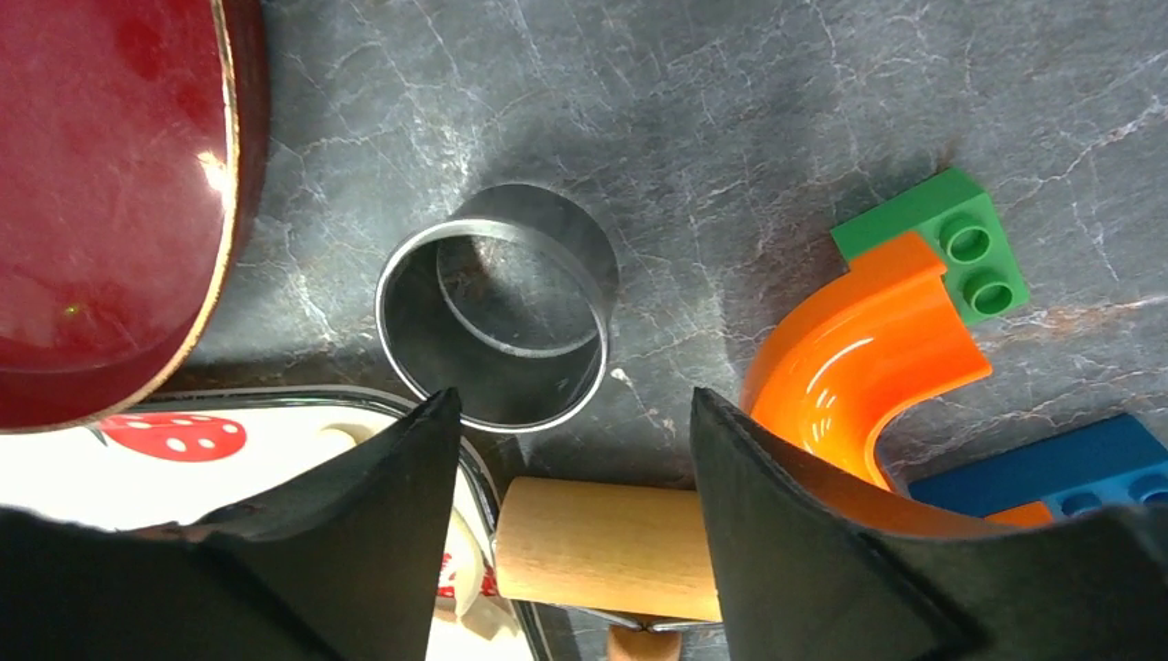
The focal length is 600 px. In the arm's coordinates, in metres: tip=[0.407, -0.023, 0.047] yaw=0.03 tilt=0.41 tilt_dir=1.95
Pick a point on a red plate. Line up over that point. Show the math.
Red plate: pixel (131, 76)
Spot straight below the gripper: (583, 373)
Gap right in the image ≈ -0.129 m
Gap up in the image ≈ 0.072 m
Image right, in the arm's axes = (cos(yaw), sin(yaw)) = (cos(0.03), sin(0.03)) = (1.000, 0.030)
Image up, in the arm's axes = (-sin(yaw), cos(yaw)) = (-0.030, 1.000)
Move = gap right · image right + gap up · image up = -0.129 · (1.000, 0.030) + 0.072 · (-0.030, 1.000) = (-0.131, 0.068) m
New position = tip + move = (0.407, -0.023) + (-0.131, 0.068) = (0.276, 0.045) m
Distance to move = √((-0.131)² + 0.068²) = 0.148 m
Lined up before moving (within 0.02 m)? 0.148 ≥ 0.02, so no
